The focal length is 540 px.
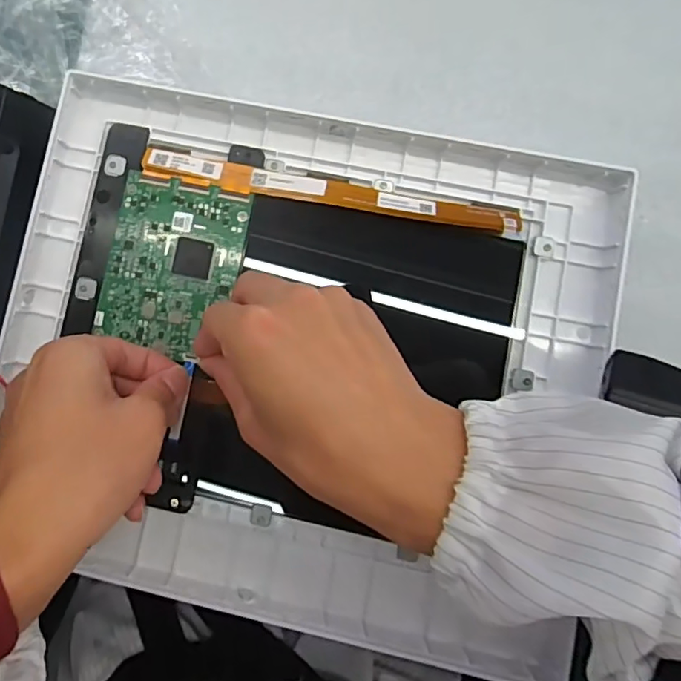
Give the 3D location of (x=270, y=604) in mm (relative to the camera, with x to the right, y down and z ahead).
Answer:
(-40, 130, 299)

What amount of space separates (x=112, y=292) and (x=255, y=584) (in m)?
0.169

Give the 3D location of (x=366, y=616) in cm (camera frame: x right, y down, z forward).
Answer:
(0.8, 13.3, 30.2)

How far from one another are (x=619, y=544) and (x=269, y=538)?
171 mm

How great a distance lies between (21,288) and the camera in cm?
26.5

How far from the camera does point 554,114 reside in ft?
1.008

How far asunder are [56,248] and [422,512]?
0.226m

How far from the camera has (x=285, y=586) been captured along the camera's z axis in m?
0.301

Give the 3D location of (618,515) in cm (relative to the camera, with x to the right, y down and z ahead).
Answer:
(7.9, 4.9, 18.7)

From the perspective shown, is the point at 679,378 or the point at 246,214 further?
the point at 246,214

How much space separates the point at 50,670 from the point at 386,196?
1.692 ft

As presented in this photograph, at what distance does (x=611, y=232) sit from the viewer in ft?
0.991

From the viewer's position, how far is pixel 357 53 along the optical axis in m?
0.292

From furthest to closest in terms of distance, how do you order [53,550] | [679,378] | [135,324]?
[135,324]
[679,378]
[53,550]

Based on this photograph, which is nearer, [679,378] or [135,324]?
[679,378]

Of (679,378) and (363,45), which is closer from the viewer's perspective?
(679,378)

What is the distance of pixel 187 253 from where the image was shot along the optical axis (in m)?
0.274

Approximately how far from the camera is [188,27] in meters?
0.275

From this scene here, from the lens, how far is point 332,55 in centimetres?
29.0

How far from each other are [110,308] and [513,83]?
0.257 m

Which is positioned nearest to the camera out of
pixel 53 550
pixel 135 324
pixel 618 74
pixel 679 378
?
pixel 53 550

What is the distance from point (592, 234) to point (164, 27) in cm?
26.4

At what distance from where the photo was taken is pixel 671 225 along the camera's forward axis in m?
0.315
